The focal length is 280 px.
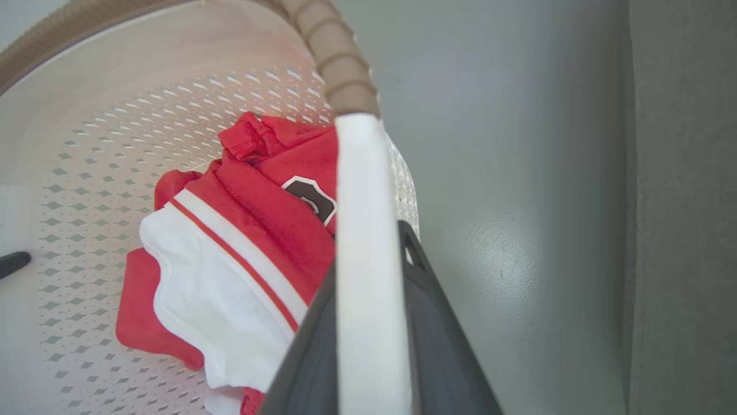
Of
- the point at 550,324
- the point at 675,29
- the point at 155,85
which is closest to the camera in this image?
the point at 675,29

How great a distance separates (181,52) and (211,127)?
70 mm

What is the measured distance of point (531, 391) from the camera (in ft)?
0.790

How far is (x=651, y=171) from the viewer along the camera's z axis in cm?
13.6

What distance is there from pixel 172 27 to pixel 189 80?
44 mm

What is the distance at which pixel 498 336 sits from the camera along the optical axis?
25.7 cm

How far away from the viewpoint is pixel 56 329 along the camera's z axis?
0.194 m

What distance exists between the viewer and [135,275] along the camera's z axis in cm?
20.7

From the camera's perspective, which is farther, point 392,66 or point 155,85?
point 392,66

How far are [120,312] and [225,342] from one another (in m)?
0.116

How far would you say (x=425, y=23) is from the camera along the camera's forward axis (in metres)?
0.300

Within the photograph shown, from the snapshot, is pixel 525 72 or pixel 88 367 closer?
pixel 88 367

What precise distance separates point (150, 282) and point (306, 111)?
168 mm

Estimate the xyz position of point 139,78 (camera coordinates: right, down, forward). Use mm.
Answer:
(-146, -83, 174)

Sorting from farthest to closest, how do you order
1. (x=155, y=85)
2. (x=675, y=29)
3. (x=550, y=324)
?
(x=550, y=324)
(x=155, y=85)
(x=675, y=29)

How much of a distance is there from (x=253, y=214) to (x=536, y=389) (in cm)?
27.6

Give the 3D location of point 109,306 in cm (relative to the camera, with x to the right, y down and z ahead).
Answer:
(-21.3, 8.2, 22.3)

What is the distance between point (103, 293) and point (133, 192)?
0.086 metres

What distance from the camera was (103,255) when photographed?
0.228 m

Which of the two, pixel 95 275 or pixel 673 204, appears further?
pixel 95 275

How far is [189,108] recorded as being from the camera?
0.205m

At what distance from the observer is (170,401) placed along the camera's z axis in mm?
199

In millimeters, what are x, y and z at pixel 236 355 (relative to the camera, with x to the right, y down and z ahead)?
(-76, 86, 160)
